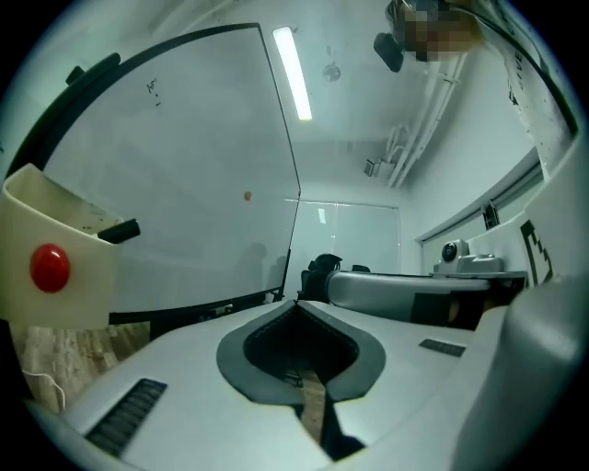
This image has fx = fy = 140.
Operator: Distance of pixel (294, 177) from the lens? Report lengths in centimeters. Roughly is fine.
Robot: 102 cm
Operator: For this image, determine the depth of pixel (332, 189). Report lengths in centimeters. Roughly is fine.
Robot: 256 cm
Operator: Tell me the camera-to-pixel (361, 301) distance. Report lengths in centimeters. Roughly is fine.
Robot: 7 cm
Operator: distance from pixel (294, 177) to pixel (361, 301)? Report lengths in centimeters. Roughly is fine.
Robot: 106 cm
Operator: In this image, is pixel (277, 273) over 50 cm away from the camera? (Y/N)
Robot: Y
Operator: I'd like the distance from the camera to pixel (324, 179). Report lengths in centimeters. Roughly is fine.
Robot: 263 cm
